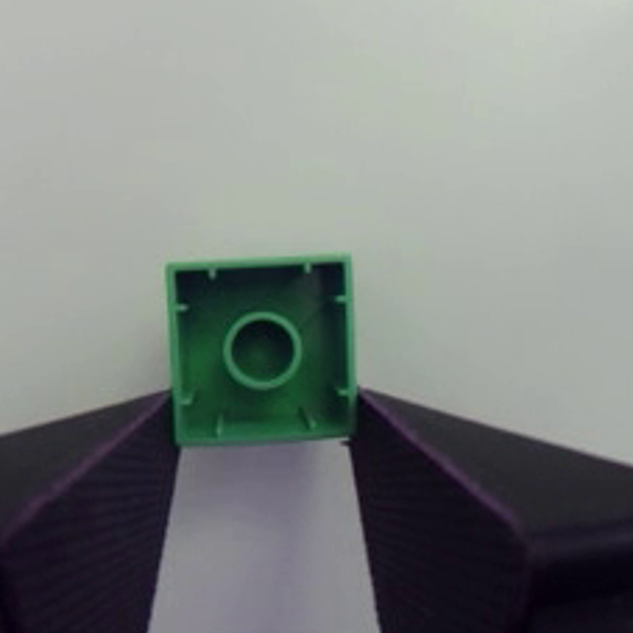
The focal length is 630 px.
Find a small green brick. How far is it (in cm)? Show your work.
Location: (266, 349)
Edges: (256, 259), (266, 440)
Size in the image = √((266 − 256)² + (440 − 259)²) = 181 px
Real size ≈ 3.1 cm
Distance = focal length × real size ÷ size in the image = 630 × 3.1 ÷ 181 = 10.8 cm
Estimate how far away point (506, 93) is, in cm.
13.8
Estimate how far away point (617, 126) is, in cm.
13.3
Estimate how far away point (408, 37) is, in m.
0.143
